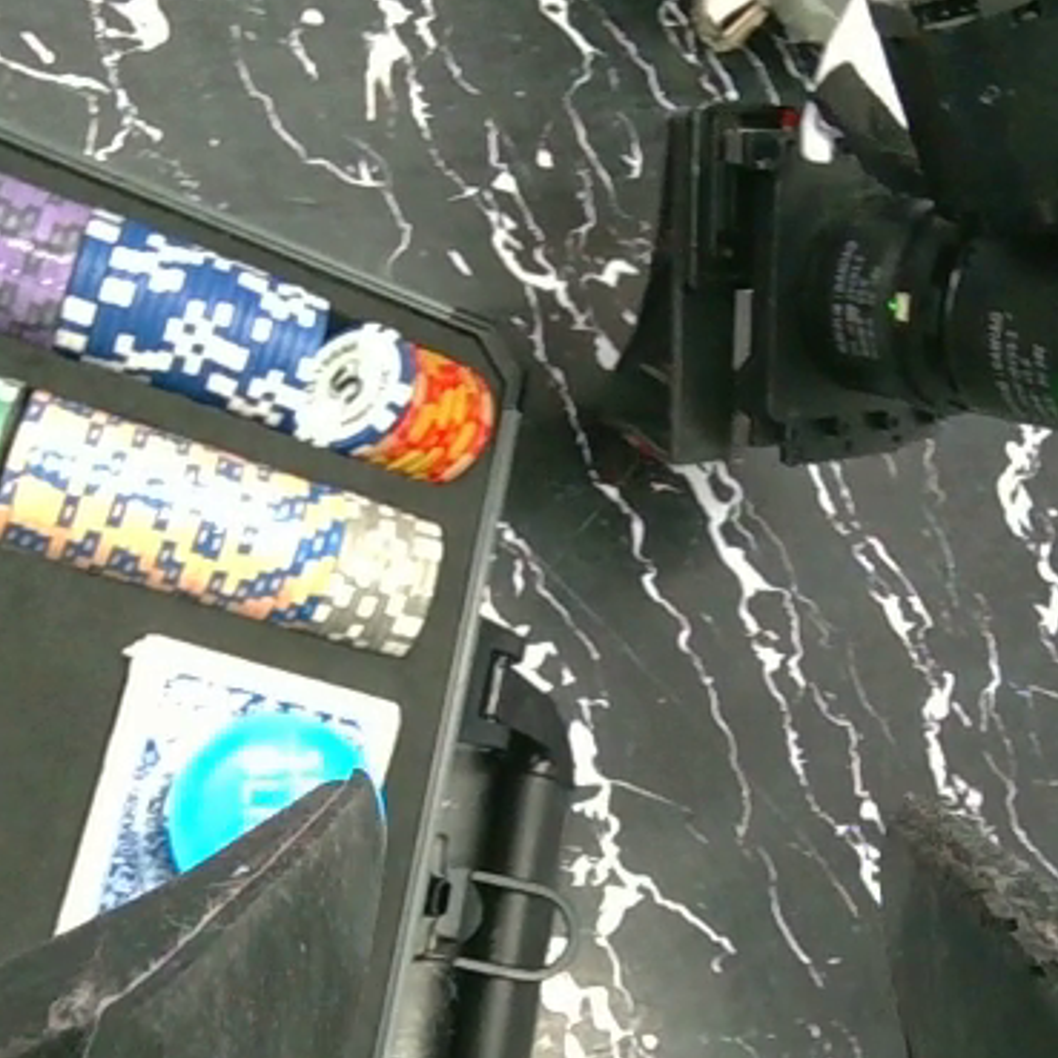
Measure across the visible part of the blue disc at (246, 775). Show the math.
True size ≈ 4.3 cm
Opposite edges: (166, 822), (333, 725)
Apparent size = √((333 − 166)² + (822 − 725)²) = 193 px
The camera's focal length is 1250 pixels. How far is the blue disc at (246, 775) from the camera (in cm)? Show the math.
Depth = focal length × true size ÷ apparent size = 1250 × 4.3 ÷ 193 = 27.8 cm
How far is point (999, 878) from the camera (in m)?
0.106
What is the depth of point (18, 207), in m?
0.291
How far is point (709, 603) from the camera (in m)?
0.448
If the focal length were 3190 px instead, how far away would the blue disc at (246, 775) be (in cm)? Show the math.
Depth = focal length × true size ÷ apparent size = 3190 × 4.3 ÷ 193 = 71.1 cm
